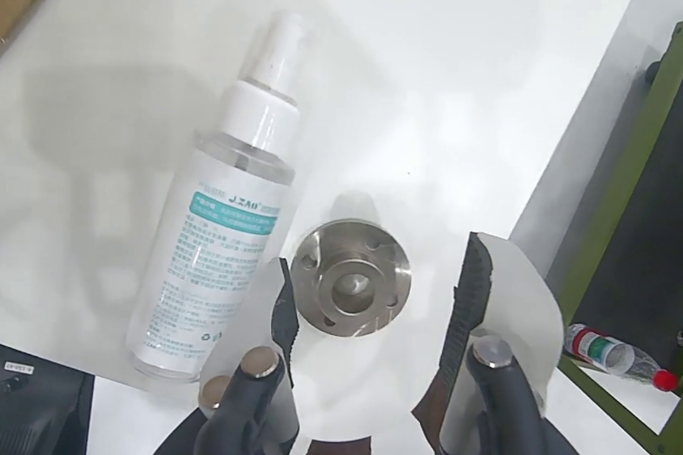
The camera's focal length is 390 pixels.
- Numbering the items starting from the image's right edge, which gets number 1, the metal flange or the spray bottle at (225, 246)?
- The metal flange
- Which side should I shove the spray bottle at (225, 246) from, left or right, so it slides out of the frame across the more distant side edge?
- Left
